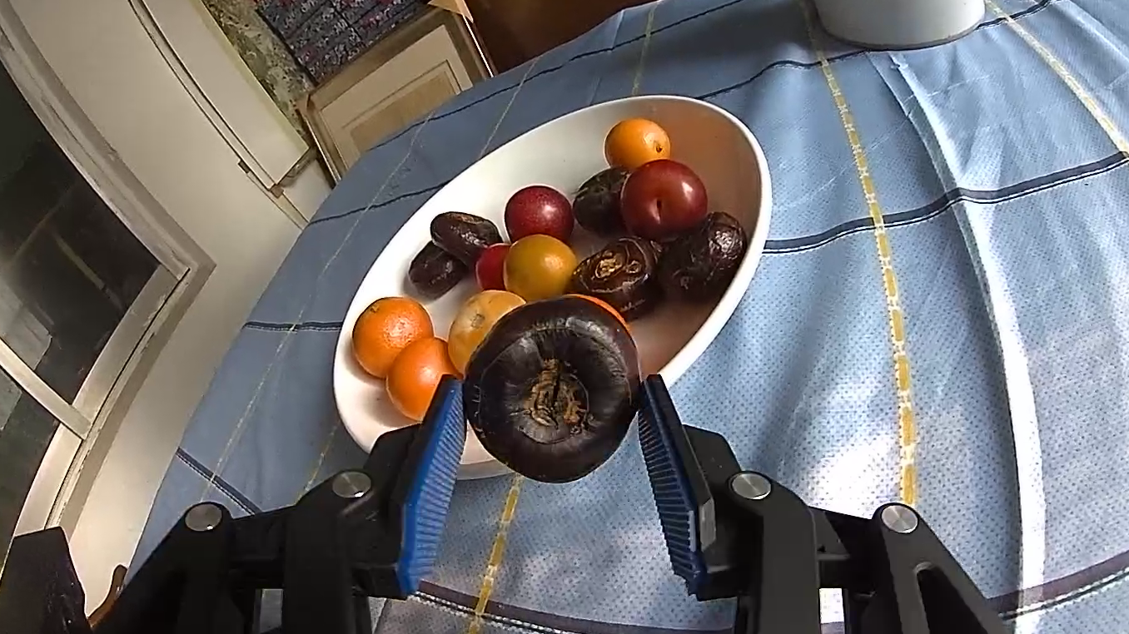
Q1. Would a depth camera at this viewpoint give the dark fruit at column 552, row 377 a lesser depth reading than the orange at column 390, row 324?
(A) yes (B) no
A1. A

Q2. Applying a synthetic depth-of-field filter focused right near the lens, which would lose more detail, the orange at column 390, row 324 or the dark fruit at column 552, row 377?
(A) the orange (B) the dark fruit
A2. A

